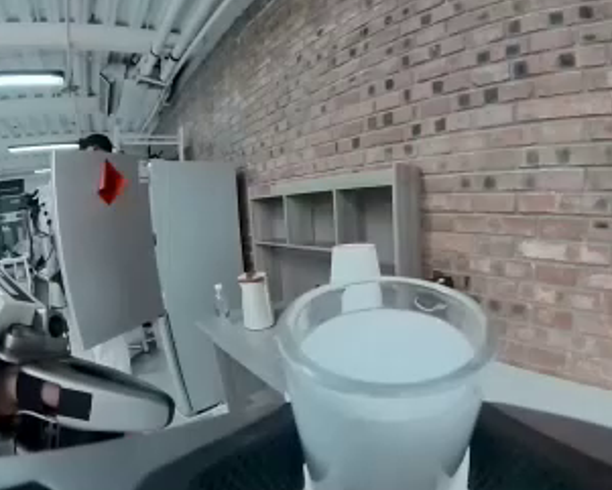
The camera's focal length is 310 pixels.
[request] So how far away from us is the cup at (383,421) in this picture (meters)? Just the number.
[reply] 0.057
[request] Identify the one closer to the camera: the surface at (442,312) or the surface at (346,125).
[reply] surface at (442,312)
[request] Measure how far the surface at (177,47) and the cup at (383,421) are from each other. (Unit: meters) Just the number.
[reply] 2.902
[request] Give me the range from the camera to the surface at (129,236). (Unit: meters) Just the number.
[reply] 1.512
